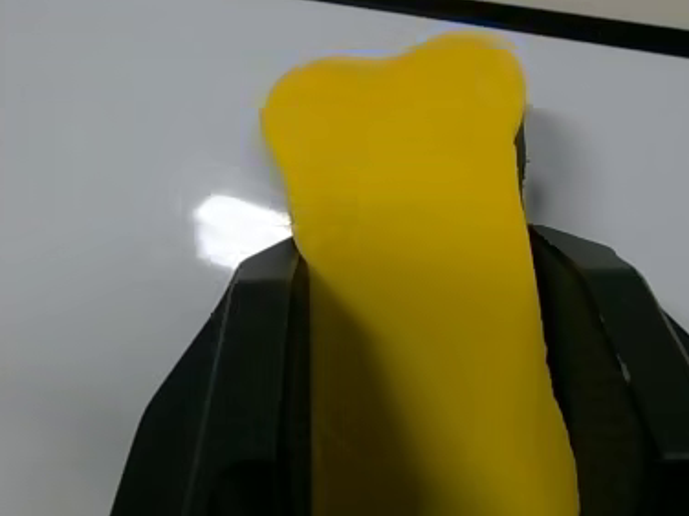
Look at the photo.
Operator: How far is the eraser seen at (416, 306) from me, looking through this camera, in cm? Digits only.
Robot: 8.7
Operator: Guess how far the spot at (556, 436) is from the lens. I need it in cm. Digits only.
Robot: 8.3
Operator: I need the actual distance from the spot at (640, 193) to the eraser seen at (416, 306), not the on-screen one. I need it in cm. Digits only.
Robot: 4.2
